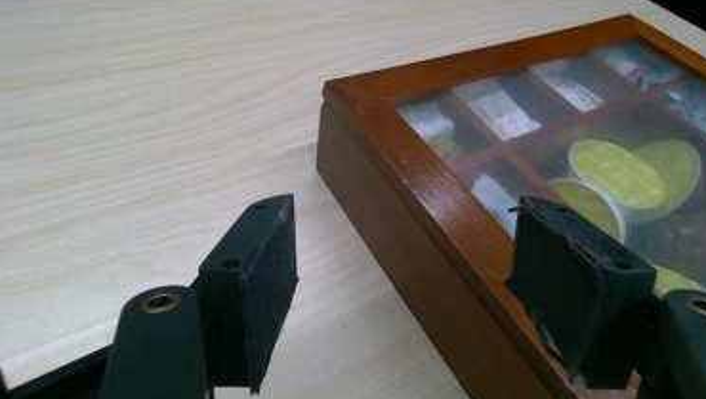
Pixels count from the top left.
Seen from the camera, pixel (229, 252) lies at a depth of 8cm.
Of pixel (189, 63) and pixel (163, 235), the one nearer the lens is pixel (163, 235).
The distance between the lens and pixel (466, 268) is 15cm.
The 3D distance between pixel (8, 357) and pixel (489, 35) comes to 41cm.
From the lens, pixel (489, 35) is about 39cm away.
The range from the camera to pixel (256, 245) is 8cm.
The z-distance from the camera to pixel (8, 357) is 16cm.
